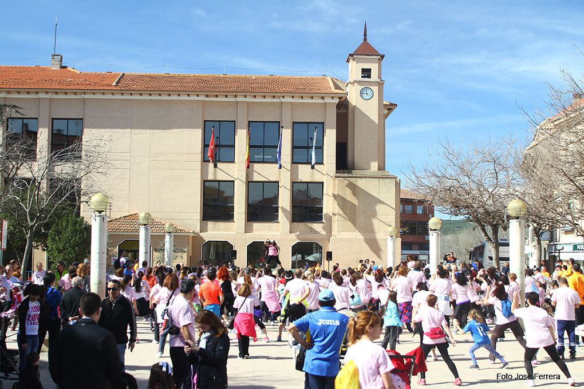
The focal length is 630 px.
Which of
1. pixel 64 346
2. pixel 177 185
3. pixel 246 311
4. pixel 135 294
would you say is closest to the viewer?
pixel 64 346

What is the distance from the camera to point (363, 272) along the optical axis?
75.8ft

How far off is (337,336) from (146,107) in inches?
1337

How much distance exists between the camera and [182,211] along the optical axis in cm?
3862

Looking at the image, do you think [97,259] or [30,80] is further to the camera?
[30,80]

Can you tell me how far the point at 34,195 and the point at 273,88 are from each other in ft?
54.2

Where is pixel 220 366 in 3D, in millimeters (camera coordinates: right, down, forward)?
(-797, 1925, 7008)

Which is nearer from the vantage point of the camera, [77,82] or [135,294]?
[135,294]

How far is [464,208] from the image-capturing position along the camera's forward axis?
3462 centimetres

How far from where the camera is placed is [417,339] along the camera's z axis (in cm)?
1634

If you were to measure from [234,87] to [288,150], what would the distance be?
5.45m

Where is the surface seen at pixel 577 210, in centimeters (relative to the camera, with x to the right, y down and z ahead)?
(1163, 67, 2553)

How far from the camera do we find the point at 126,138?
127 feet

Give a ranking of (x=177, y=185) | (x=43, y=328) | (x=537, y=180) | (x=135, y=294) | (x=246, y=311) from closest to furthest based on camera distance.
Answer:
(x=43, y=328) → (x=246, y=311) → (x=135, y=294) → (x=537, y=180) → (x=177, y=185)

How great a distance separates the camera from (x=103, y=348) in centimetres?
556

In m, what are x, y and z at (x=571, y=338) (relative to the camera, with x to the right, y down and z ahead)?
(5.88, 3.05, 13.20)

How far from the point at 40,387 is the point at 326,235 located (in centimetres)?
3214

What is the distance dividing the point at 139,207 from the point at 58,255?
7.36 metres

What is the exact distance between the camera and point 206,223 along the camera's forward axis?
3894cm

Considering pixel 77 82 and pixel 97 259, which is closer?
pixel 97 259

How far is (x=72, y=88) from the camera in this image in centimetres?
3825

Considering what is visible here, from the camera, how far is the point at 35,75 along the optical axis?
4222cm

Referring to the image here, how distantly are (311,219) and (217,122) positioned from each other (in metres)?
8.48
